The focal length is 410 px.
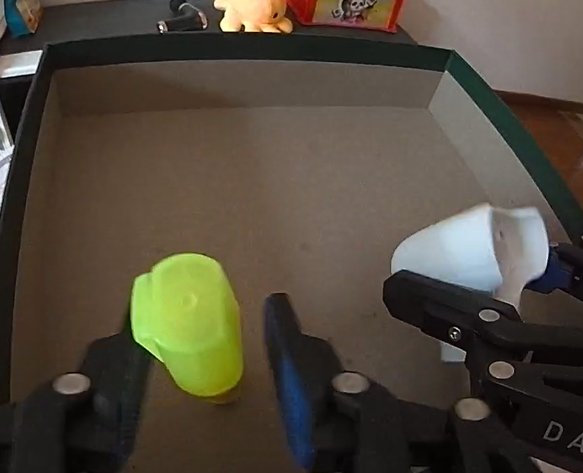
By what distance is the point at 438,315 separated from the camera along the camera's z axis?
0.13m

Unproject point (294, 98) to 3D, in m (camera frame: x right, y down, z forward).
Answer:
(0.004, -0.091, 0.265)

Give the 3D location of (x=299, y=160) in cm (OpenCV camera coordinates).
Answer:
(0.5, -4.4, 24.0)

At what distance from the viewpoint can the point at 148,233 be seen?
0.19 meters

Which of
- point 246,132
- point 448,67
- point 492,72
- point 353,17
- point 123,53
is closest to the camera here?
point 123,53

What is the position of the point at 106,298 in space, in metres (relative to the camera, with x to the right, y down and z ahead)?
(-0.078, 0.028, 0.163)

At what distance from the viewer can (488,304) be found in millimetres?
124

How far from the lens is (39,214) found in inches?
6.12

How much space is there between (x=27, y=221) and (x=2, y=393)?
0.244ft

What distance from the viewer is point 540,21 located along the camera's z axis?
1.54 metres

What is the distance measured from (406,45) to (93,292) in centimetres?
24.8

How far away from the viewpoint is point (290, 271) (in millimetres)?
194

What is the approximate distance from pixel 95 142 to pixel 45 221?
6.9cm

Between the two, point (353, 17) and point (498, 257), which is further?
point (353, 17)

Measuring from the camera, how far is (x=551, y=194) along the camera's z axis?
0.21 m

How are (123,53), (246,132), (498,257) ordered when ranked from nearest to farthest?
1. (498,257)
2. (123,53)
3. (246,132)

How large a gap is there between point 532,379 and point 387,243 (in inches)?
5.39

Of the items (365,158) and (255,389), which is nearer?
(255,389)

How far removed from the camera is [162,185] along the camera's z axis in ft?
0.67

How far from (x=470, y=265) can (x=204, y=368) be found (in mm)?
105

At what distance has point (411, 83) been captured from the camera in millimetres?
283

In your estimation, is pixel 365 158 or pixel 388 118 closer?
pixel 365 158

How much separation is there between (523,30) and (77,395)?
6.999 ft
